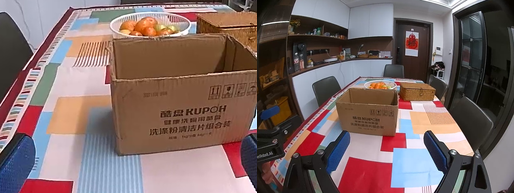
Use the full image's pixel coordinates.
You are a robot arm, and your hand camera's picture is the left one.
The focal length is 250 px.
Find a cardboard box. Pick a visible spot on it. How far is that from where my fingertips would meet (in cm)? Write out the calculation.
Where the fingertips would meet: pixel (137, 129), depth ~ 13.1 cm
Cardboard box: pixel (187, 97), depth ~ 34.7 cm
Forward = object depth - fingertip depth = 34.7 - 13.1 = 21.6 cm
Right of the fingertips ~ 7.1 cm
Down from the fingertips ~ 1.2 cm
Distance = sqrt(forward**2 + right**2 + down**2) = sqrt(21.6**2 + 7.1**2 + 1.2**2) = 22.8 cm
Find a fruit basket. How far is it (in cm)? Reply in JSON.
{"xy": [149, 27], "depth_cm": 72.6}
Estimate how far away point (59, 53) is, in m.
0.780
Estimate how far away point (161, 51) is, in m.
0.471
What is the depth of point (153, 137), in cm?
38.2
